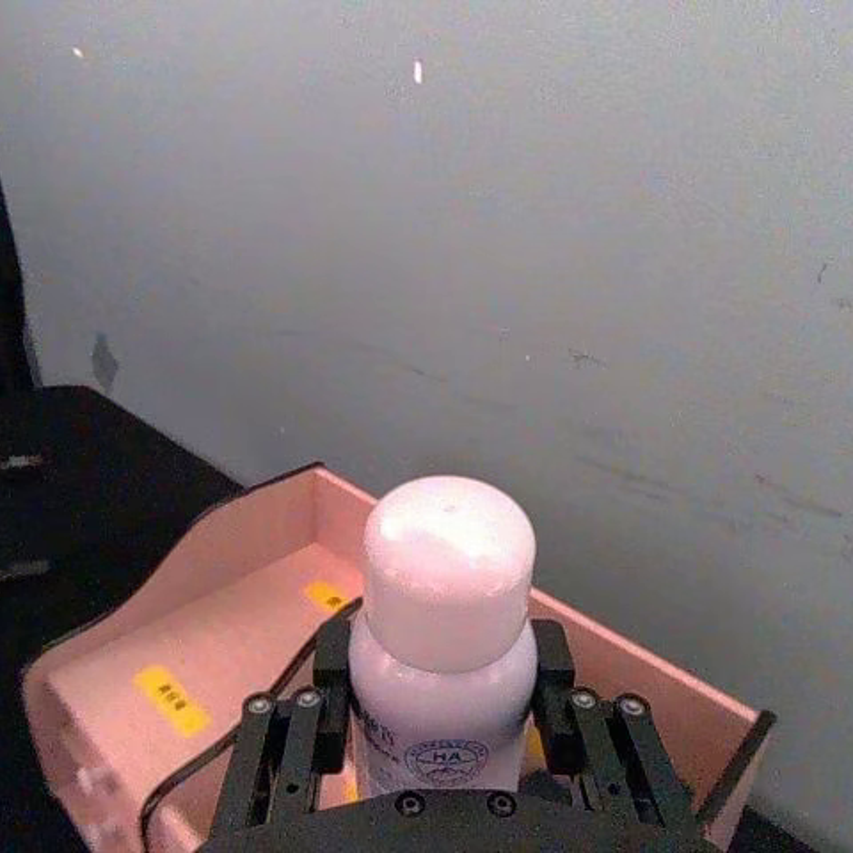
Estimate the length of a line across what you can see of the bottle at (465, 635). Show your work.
Actual span ≈ 3.7 cm
Edges: (350, 637), (531, 634)
Span in pixels = √((531 − 350)² + (637 − 634)²) = 181 px
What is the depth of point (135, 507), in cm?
63.5
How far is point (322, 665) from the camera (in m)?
0.147
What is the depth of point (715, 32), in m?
0.296
